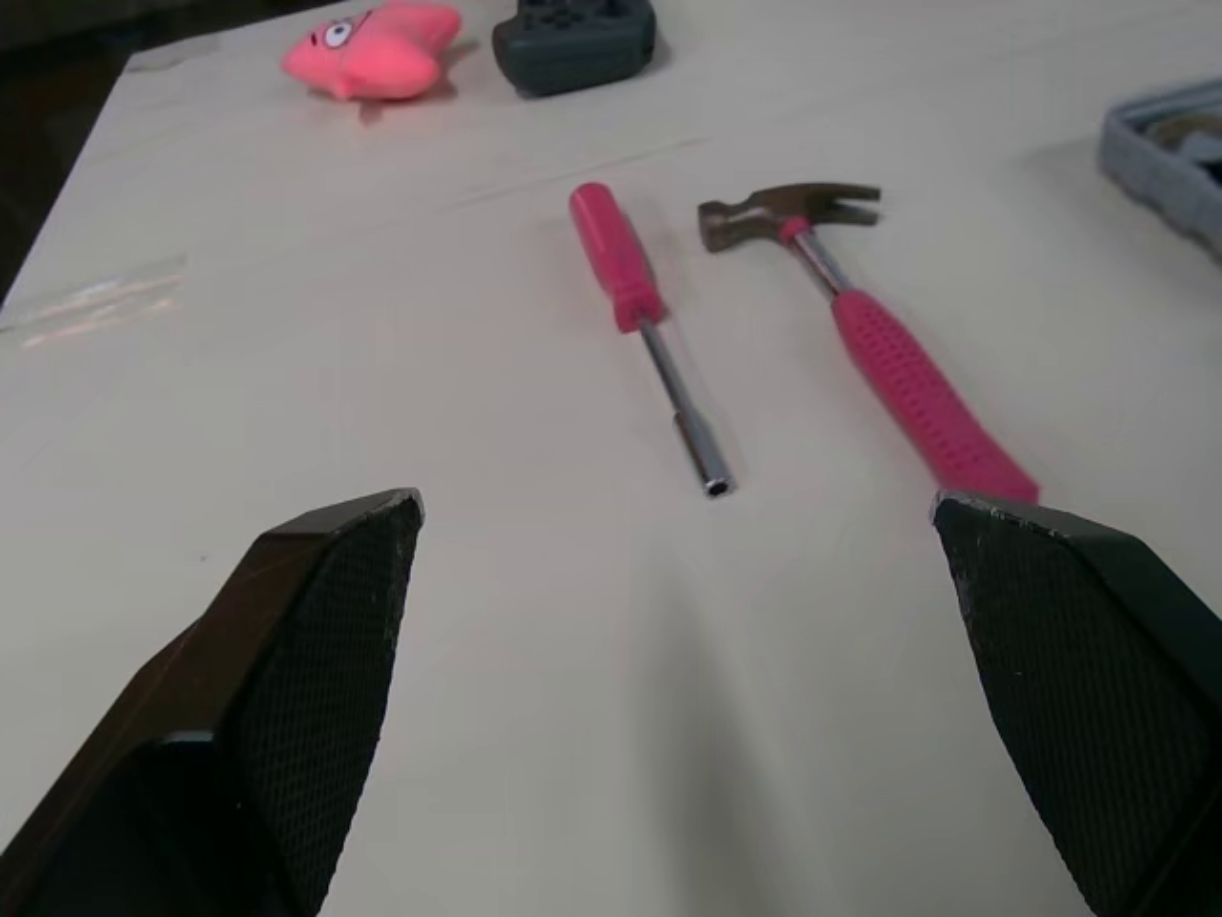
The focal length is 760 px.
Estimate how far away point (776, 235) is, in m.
0.300
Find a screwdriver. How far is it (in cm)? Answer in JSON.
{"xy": [617, 258], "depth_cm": 29.1}
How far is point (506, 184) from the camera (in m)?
0.369
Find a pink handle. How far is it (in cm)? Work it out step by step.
Location: (965, 459)
Edges: (903, 427), (951, 387)
Span in pixels = √((951 - 903)² + (427 - 387)²) = 62 px
Physical span ≈ 1.8 cm
Distance from the camera = focal length × physical span / span in pixels = 760 × 1.8 / 62 = 22.1 cm
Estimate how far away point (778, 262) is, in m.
0.290
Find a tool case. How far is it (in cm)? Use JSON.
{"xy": [1159, 148], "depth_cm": 27.5}
